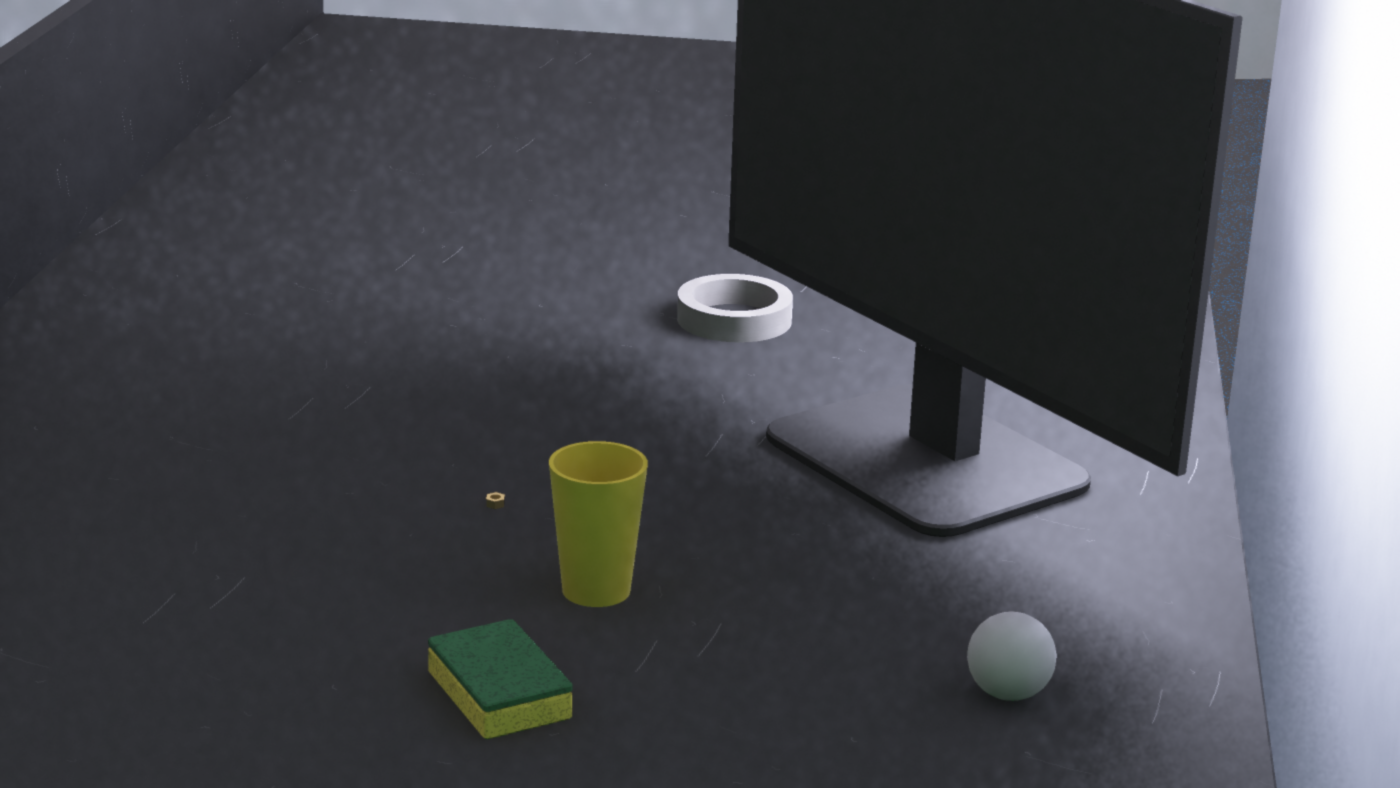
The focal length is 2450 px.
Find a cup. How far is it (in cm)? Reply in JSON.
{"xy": [597, 518], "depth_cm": 163.8}
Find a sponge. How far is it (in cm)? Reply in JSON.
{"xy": [500, 678], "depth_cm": 153.3}
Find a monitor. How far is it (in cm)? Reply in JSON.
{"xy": [989, 226], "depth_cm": 177.3}
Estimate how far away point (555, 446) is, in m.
1.906
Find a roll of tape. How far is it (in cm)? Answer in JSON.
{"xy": [734, 321], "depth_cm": 210.1}
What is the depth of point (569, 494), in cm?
163.5
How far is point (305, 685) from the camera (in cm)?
156.8
